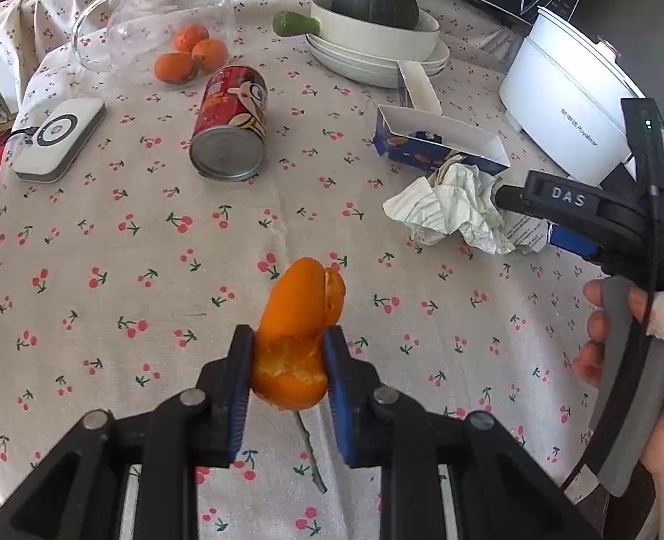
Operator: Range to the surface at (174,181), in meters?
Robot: 0.202
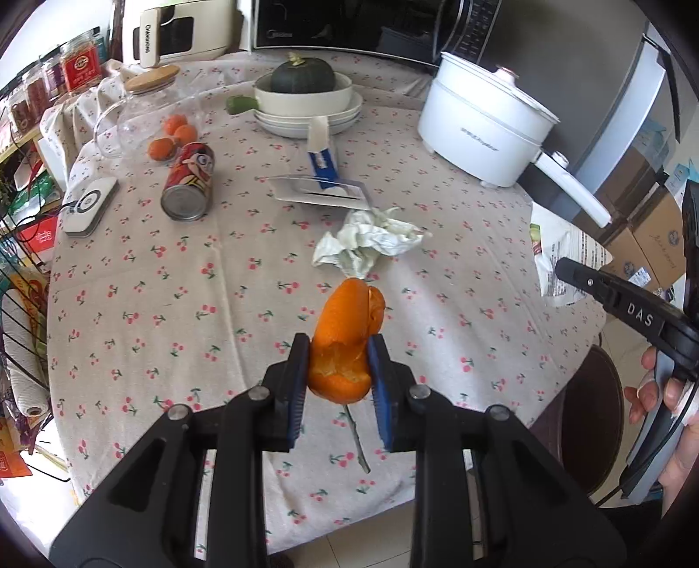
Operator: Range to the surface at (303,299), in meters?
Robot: 0.230
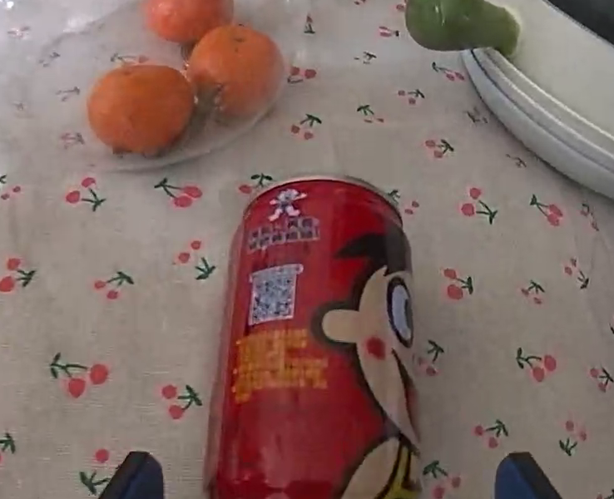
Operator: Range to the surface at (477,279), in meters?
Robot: 0.180
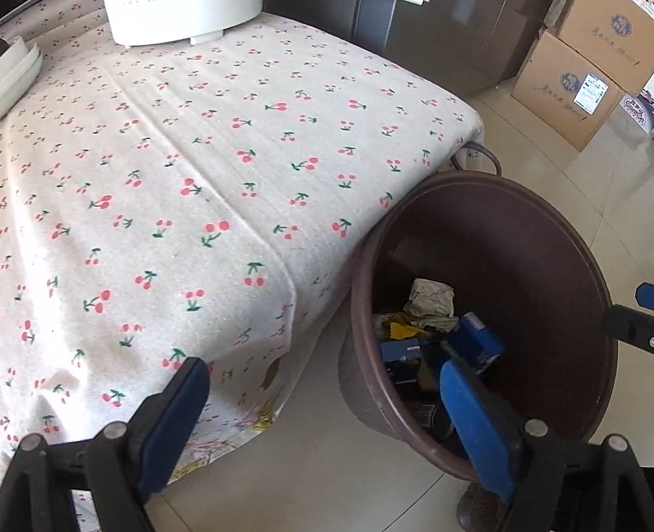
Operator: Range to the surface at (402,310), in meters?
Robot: 0.440
